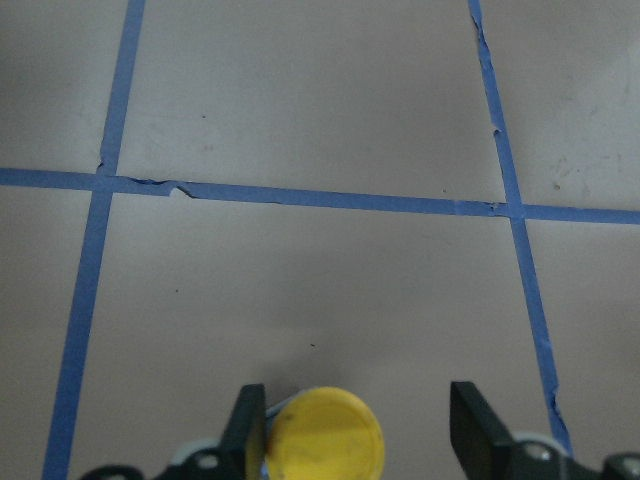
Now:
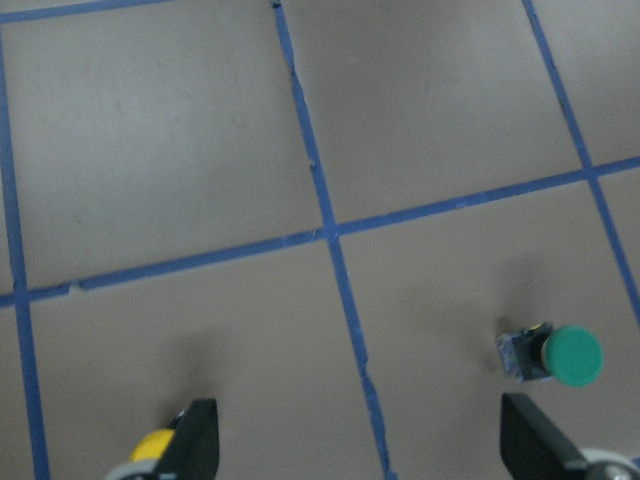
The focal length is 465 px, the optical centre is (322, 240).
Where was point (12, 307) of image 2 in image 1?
[88, 193]
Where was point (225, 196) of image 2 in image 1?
[389, 137]
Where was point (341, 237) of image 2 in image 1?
[527, 220]
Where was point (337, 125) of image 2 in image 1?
[527, 99]
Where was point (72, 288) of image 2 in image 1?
[175, 190]
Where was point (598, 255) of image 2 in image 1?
out of view
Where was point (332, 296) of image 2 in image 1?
[513, 290]
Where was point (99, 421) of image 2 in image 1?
[168, 379]
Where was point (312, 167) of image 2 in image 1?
[496, 133]
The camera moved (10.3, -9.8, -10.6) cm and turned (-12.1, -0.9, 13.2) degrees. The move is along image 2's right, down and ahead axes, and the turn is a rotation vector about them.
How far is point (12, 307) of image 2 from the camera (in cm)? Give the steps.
In image 1: (88, 193)
Lens distortion: small
With the camera's turn undone = (88, 193) rotated by (12.1, 0.9, -13.2) degrees = (74, 148)
Parallax in y = 148 - 307 = -159 px
Pixels from centre = 148 - 240 = -92 px
Depth = (focal length * move down - pixels from centre * move ahead) / parallax = (465 * (-9.8) - (-92) * (-10.6)) / (-159) = (-4557 - 975.2) / (-159) = -5532.2 / (-159) = 34.8 cm
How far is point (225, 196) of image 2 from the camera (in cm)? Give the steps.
In image 1: (389, 137)
Lens distortion: small
With the camera's turn undone = (389, 137) rotated by (12.1, 0.9, -13.2) degrees = (363, 13)
Parallax in y = 13 - 196 = -183 px
Pixels from centre = 13 - 240 = -227 px
Depth = (focal length * move down - pixels from centre * move ahead) / parallax = (465 * (-9.8) - (-227) * (-10.6)) / (-183) = (-4557 - 2406.2) / (-183) = -6963.2 / (-183) = 38.1 cm
